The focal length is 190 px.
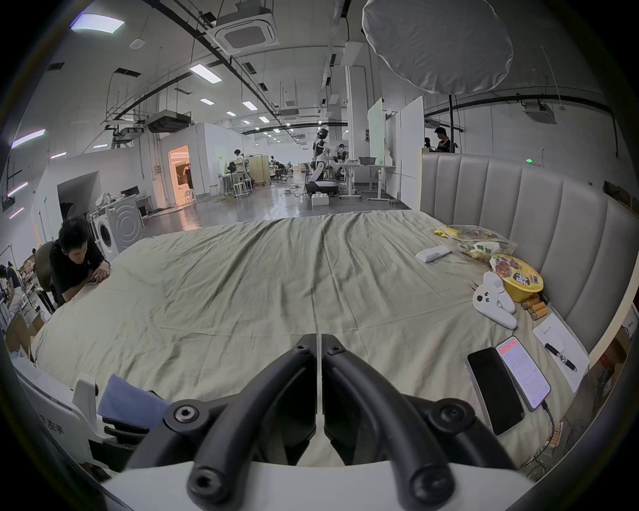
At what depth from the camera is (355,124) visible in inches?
184.74

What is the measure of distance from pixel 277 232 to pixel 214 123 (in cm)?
795.0

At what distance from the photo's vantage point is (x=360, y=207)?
3237 millimetres

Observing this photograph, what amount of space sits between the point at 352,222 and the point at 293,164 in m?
6.448

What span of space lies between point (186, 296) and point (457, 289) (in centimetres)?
70.8

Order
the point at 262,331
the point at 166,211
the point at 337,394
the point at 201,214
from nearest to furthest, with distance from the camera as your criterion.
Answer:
the point at 337,394, the point at 262,331, the point at 201,214, the point at 166,211

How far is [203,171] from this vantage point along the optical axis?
5.610m

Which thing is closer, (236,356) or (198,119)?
(236,356)

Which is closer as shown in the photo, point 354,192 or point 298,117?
point 354,192

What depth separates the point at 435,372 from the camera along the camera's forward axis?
22.6 centimetres

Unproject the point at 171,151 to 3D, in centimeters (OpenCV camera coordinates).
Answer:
(-574.0, -403.1, 509.2)

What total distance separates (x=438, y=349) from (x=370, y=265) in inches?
11.77

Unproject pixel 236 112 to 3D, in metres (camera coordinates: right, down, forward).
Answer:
(-3.201, -5.547, 5.461)

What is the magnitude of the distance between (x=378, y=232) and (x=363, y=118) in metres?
5.651

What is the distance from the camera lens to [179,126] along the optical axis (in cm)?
452.4

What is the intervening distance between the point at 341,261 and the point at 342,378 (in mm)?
488

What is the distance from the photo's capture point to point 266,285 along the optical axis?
1.514 ft

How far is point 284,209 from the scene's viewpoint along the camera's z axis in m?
3.552

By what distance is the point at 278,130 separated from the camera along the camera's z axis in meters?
5.934

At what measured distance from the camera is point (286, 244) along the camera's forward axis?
0.682m

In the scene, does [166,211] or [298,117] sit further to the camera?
[298,117]

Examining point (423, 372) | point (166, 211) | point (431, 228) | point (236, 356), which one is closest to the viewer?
point (423, 372)

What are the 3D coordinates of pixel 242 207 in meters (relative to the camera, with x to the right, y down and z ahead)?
(-1.798, -1.122, 4.060)
